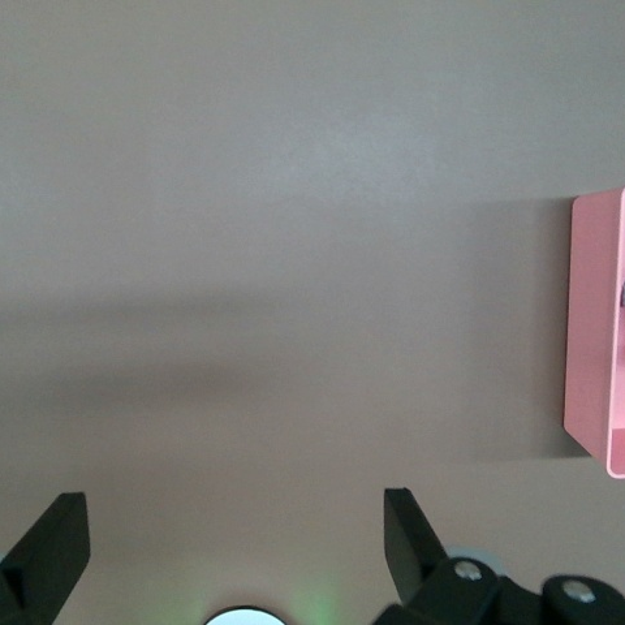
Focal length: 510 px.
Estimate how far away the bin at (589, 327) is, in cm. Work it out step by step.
Actual span ~ 31.5 cm
Edges: (623, 189), (623, 478)
Span in pixels = 478 - 189 = 289 px
Distance from the camera = focal length * actual span / span in pixels = 510 * 31.5 / 289 = 55.6 cm
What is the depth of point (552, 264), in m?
0.613
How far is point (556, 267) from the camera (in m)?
0.613
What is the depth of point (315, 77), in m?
0.574
